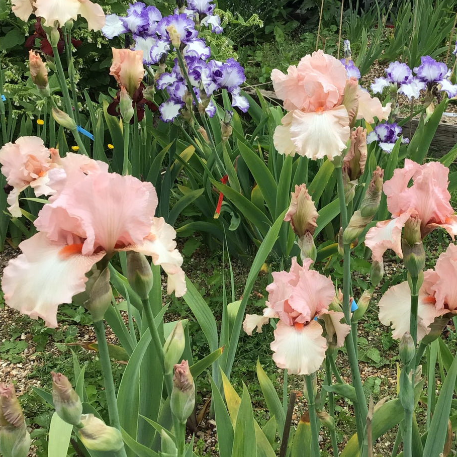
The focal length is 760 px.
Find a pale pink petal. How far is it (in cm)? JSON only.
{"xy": [100, 213], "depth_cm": 55.7}
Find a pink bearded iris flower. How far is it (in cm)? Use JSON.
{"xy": [88, 243], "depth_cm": 54.4}
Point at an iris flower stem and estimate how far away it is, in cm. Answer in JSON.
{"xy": [347, 314], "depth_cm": 73.2}
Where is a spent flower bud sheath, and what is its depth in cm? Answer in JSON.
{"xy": [10, 425], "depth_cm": 57.6}
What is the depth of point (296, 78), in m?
0.734
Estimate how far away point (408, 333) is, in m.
0.667
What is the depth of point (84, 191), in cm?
54.7
